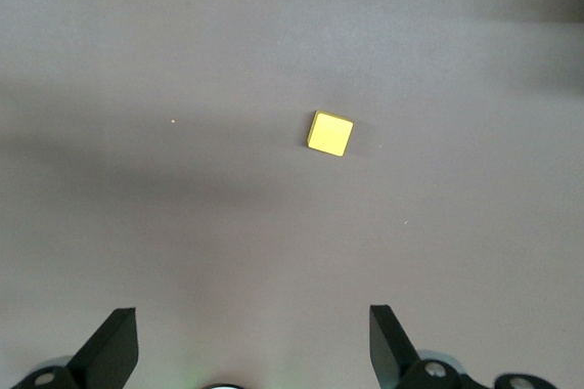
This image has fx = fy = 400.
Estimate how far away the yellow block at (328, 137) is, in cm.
53.0
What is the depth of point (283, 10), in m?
0.552
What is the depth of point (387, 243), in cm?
62.8
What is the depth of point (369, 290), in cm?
64.8
